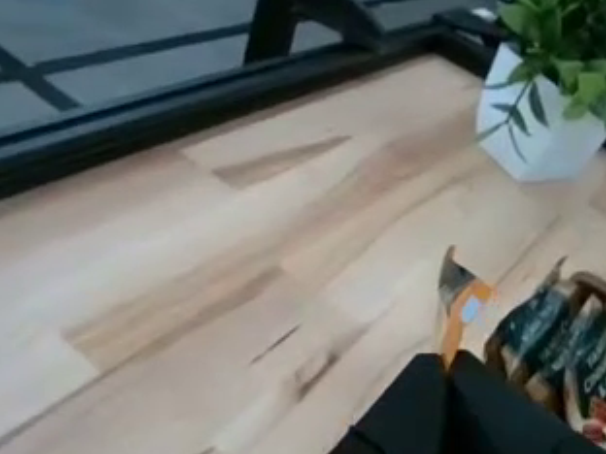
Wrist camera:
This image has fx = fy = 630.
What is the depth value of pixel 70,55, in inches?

Approx. 83.4 inches

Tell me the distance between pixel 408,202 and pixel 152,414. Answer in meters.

Approx. 0.192 meters

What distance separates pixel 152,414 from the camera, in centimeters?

Approx. 21.1 centimeters

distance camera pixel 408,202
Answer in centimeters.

Approx. 35.0 centimeters

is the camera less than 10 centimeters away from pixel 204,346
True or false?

False

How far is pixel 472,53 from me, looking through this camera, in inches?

Approx. 20.7 inches

